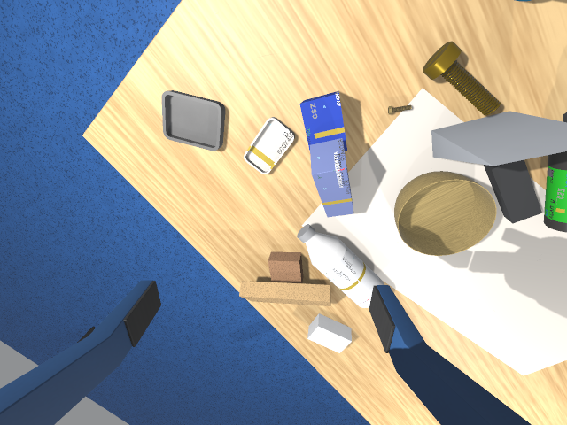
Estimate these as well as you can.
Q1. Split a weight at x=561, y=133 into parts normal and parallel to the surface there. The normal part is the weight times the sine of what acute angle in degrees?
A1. 0°

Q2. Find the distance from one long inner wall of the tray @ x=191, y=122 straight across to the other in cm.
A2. 6.3 centimetres

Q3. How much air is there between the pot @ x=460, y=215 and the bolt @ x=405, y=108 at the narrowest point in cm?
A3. 9.5 centimetres

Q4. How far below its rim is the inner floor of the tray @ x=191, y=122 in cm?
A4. 1.1 centimetres

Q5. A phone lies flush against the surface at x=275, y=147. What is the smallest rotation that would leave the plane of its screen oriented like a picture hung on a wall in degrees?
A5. 90°

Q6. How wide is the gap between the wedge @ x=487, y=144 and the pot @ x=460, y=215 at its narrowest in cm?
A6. 2.1 centimetres

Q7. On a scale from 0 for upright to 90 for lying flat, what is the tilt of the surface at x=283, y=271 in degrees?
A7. 90°

